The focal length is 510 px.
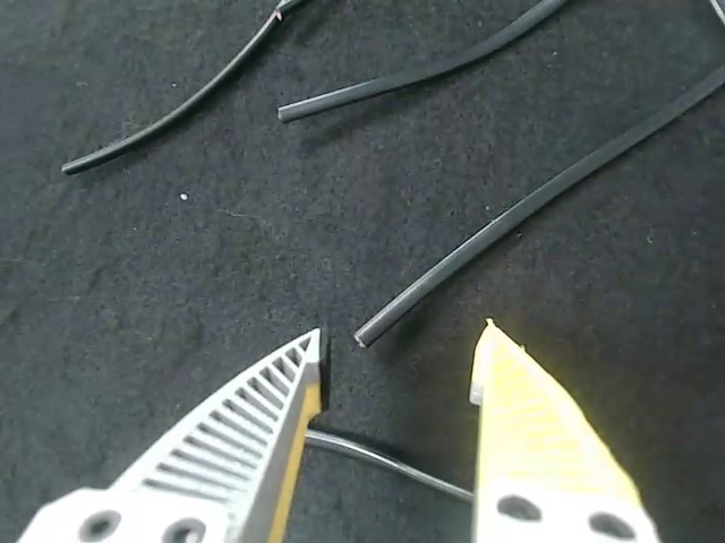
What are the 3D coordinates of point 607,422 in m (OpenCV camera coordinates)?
(0.064, 0.039, 0.128)

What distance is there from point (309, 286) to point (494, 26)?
96 millimetres

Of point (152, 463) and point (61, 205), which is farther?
point (61, 205)

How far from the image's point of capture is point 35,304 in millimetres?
173

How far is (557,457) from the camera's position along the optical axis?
0.084 m

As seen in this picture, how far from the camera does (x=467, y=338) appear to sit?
5.48 inches

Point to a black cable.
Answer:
(510,221)

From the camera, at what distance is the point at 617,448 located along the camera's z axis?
126mm

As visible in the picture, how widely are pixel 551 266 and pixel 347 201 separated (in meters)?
0.060

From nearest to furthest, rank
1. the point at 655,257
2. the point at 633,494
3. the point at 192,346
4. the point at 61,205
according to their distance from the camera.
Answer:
the point at 633,494
the point at 655,257
the point at 192,346
the point at 61,205

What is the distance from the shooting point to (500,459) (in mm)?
87

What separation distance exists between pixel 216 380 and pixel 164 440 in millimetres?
64

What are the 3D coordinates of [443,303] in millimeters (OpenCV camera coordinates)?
(26, 11, 142)

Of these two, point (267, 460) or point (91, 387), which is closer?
point (267, 460)

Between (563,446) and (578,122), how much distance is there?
0.311ft

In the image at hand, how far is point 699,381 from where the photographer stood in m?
0.125

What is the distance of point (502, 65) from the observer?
0.499ft

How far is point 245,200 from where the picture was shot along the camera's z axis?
0.534 feet
